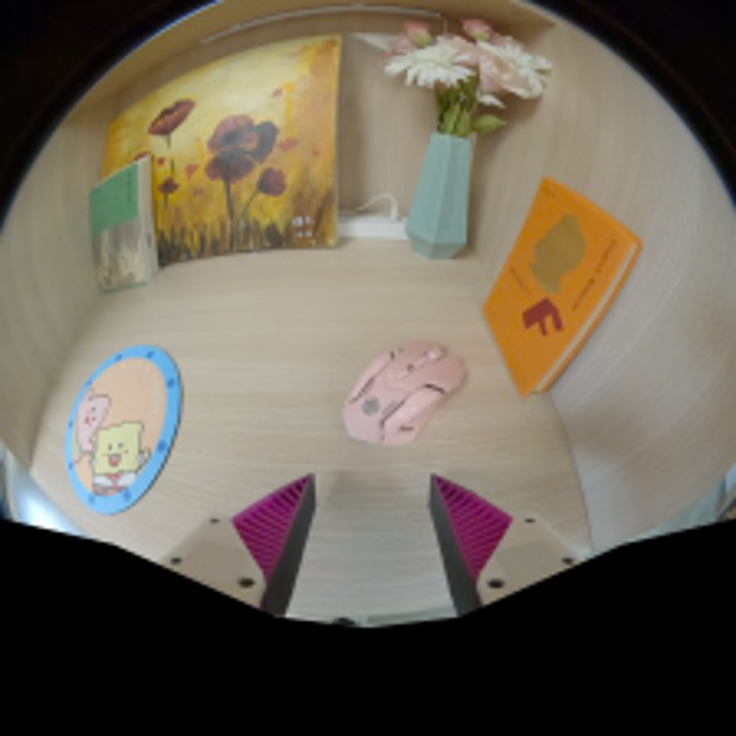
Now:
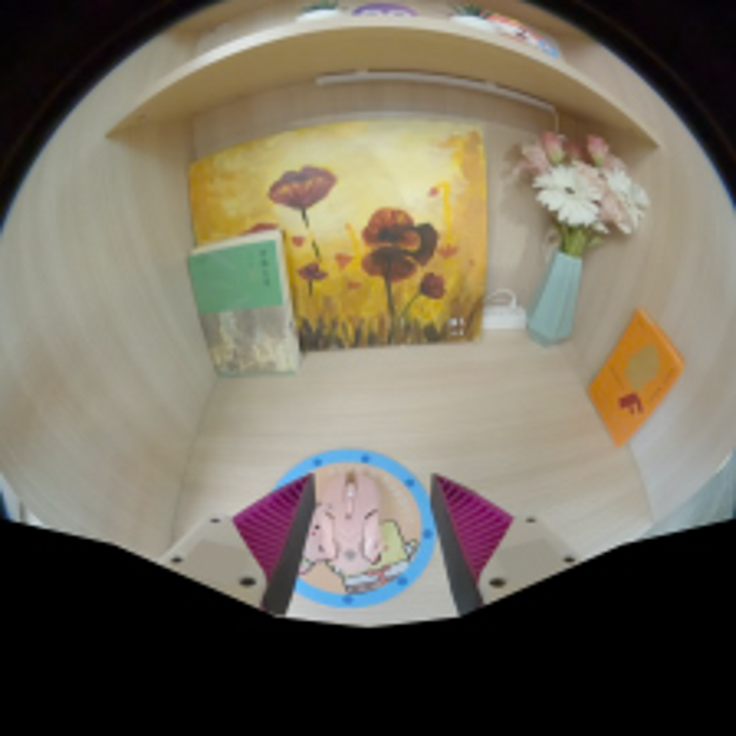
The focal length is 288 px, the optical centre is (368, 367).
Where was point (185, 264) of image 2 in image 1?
[88, 198]
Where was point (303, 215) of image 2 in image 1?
[168, 139]
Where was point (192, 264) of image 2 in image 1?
[91, 197]
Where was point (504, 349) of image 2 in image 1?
[368, 257]
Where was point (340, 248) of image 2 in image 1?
[189, 159]
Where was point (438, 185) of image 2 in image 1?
[282, 86]
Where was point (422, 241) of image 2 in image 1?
[260, 138]
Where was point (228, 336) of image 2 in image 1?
[105, 254]
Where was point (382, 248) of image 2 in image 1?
[223, 151]
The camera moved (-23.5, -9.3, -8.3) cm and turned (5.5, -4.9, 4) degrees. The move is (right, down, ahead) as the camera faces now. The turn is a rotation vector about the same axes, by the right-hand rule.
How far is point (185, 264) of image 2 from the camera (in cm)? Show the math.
Same point in image 1: (88, 198)
Lens distortion: too large to triangulate
Depth by eye ~ 38.9 cm
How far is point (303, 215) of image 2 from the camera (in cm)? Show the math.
Same point in image 1: (168, 139)
Lens distortion: too large to triangulate
Depth by eye ~ 39.7 cm
